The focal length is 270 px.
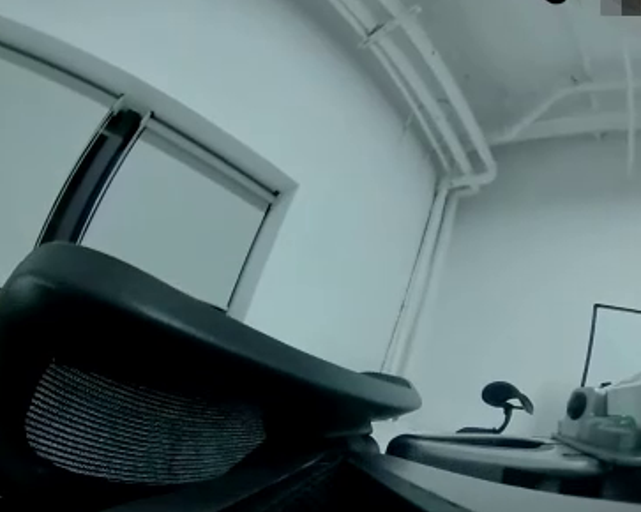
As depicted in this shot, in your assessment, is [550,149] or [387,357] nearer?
[387,357]

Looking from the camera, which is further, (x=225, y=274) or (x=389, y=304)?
(x=389, y=304)

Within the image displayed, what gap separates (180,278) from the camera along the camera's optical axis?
1092 millimetres

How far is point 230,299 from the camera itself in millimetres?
1219

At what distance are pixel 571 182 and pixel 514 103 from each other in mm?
776

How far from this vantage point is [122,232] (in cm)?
96.3

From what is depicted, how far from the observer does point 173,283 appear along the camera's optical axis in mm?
1070

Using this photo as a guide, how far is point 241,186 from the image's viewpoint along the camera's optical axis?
4.232 ft

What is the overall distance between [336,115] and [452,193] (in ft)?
4.10

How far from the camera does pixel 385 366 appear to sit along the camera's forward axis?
157.1cm

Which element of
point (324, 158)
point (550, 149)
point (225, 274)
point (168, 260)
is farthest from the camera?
point (550, 149)

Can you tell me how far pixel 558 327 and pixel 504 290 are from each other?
0.43 meters

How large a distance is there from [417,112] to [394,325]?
143.0 cm

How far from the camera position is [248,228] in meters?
1.30

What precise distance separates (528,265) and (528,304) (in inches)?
11.26

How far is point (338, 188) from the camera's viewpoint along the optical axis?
142.3 centimetres

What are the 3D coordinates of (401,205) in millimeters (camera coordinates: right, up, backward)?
(531, 346, -1765)

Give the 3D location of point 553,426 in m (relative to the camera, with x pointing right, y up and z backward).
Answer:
(1.280, -0.855, -0.954)

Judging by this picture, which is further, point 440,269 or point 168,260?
point 440,269

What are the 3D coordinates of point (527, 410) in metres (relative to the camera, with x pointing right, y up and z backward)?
(0.780, -0.540, -0.724)

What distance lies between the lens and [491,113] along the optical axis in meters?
1.97

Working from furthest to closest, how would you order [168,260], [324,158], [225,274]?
[324,158] > [225,274] > [168,260]

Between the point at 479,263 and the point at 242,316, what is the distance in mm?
1655
